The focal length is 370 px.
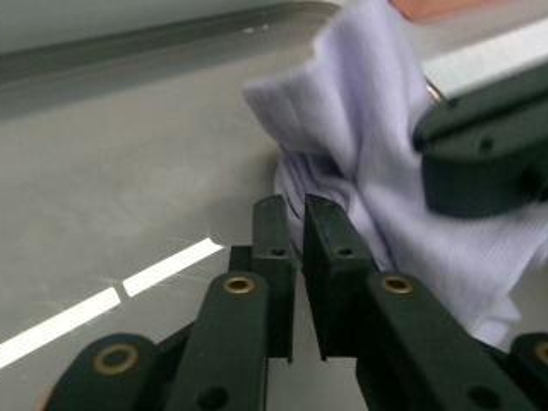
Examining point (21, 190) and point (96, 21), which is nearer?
point (21, 190)

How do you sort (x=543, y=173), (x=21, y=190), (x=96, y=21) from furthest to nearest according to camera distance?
(x=96, y=21) > (x=21, y=190) > (x=543, y=173)

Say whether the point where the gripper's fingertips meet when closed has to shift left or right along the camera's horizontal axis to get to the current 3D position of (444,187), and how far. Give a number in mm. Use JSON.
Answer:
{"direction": "right", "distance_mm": 31}

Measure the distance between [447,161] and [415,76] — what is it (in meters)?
0.025

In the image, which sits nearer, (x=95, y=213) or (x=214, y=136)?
(x=95, y=213)

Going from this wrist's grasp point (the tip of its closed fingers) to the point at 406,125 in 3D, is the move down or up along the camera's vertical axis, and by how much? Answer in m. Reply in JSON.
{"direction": "up", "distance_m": 0.024}

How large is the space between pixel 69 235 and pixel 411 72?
0.096 m

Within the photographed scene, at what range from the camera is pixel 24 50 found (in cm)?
11.6

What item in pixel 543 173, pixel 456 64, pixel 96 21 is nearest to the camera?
pixel 543 173

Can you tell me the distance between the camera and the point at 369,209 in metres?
0.087

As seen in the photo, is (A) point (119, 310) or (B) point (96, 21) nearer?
(A) point (119, 310)

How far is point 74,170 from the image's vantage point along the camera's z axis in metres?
0.107

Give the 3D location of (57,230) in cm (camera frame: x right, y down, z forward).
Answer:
(-5.9, 0.7, 9.7)

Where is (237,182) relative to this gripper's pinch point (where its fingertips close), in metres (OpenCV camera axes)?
(-0.017, -0.014, 0.010)

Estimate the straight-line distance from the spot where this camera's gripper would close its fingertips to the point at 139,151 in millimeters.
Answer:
54

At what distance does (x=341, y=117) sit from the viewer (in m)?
0.083

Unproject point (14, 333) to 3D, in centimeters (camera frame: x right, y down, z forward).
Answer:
(-6.0, 3.0, 8.2)

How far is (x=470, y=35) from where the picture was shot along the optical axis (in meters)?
0.235

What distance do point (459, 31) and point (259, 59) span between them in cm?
14.8

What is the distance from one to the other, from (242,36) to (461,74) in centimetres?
12.4

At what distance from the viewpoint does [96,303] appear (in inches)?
3.58

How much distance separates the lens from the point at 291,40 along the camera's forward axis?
0.570 ft

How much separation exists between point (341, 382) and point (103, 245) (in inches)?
2.92

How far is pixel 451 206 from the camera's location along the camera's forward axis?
83 mm

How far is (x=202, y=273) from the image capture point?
0.104 meters

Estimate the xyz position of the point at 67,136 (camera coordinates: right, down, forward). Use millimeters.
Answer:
(-65, -22, 112)
